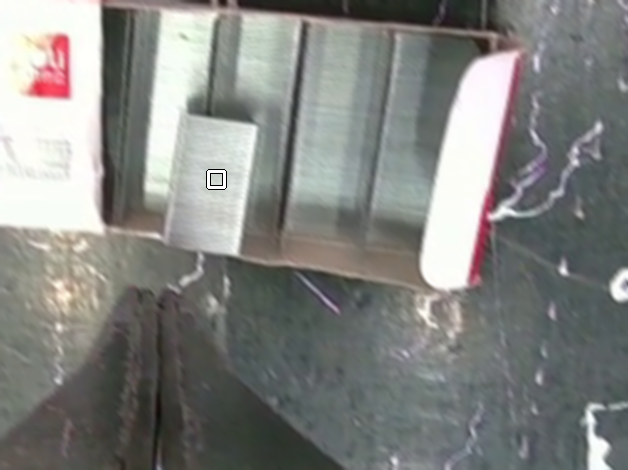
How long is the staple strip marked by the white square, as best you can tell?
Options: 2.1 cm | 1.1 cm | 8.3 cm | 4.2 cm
2.1 cm
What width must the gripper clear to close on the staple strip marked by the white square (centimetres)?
1.3 cm
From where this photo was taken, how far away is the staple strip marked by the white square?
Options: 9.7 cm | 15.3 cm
15.3 cm
